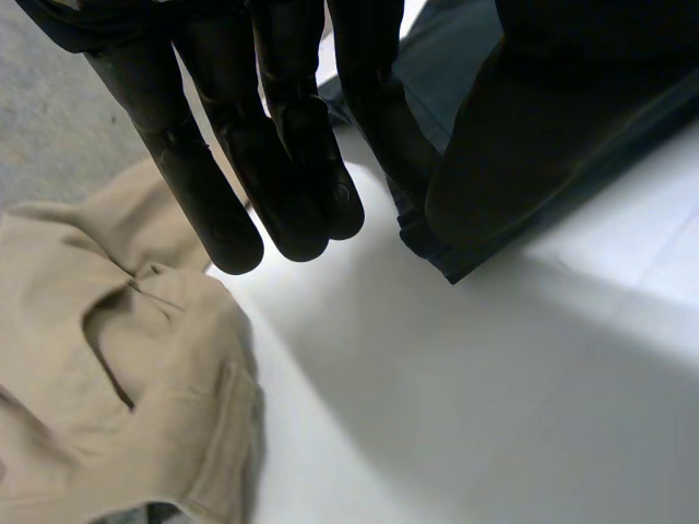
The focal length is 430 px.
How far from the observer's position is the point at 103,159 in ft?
1.680

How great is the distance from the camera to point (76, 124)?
0.489 metres

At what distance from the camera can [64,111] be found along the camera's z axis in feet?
1.574

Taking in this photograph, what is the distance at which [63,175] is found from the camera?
498mm

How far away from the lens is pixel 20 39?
0.444 metres

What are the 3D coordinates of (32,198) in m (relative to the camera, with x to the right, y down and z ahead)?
(-0.367, -0.078, 0.490)

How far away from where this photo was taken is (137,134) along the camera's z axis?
52.2cm

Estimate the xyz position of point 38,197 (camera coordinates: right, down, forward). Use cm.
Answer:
(-36.1, -8.0, 49.2)

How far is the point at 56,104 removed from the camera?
0.474 metres

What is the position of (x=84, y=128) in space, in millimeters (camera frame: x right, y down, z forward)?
(-309, -160, 493)

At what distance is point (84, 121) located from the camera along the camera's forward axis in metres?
0.492

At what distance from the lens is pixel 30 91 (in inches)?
18.11
